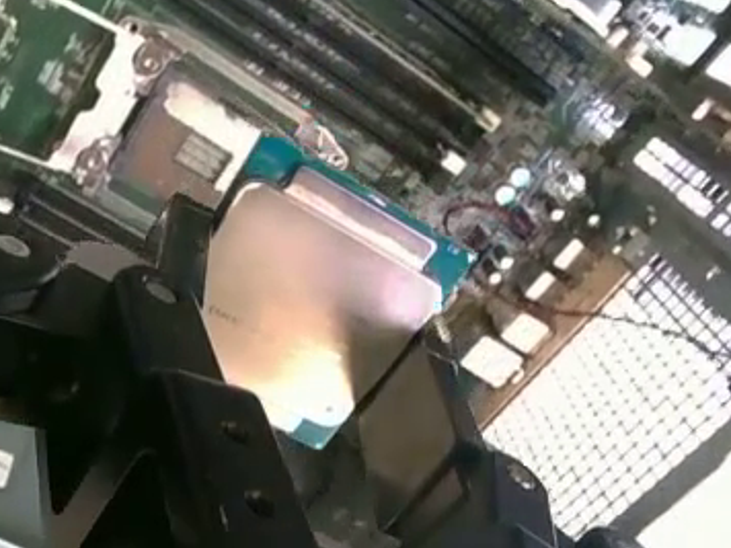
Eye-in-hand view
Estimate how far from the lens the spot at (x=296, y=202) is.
That's 5.3 inches.
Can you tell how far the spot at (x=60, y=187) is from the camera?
That's 12.8 inches.
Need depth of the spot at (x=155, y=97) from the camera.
I'd say 12.3 inches.
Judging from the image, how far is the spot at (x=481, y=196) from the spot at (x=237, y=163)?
About 4.1 inches apart.
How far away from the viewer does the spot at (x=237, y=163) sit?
I'd say 13.0 inches.
